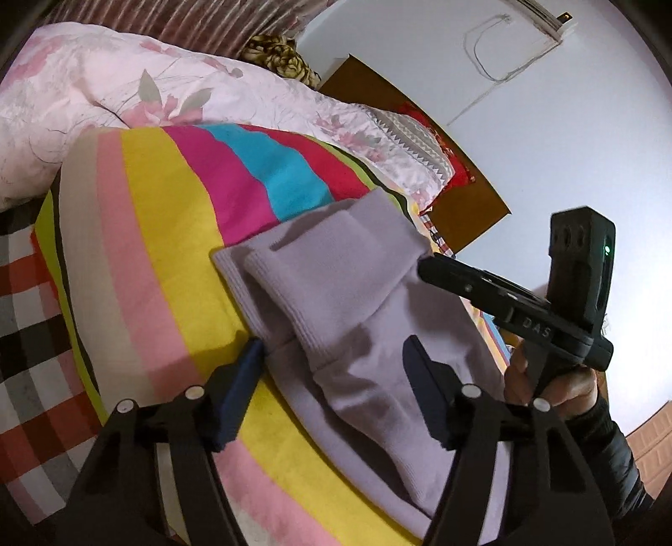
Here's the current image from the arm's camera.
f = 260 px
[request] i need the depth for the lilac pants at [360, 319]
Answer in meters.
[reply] ~0.124 m
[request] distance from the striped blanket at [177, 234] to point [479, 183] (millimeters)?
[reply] ~1575 mm
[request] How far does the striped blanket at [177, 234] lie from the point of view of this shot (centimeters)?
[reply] ~11.0 cm
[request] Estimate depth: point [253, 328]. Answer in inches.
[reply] ~4.4 in
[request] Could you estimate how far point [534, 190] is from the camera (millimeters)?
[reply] ~1136 mm
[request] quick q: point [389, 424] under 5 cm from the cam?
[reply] nope
